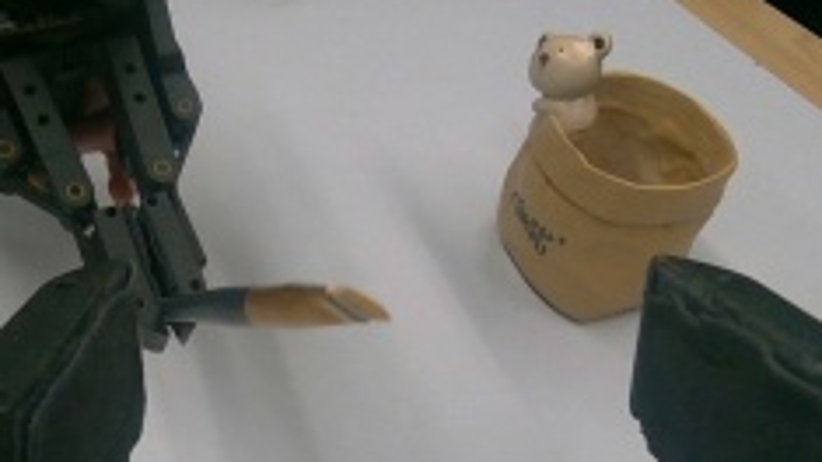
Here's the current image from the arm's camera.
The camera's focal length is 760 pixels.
Operator: Measure the width of the tan holder @ [610, 197] from the image. Use centimetres. Return JSON.
Robot: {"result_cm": 7.4}
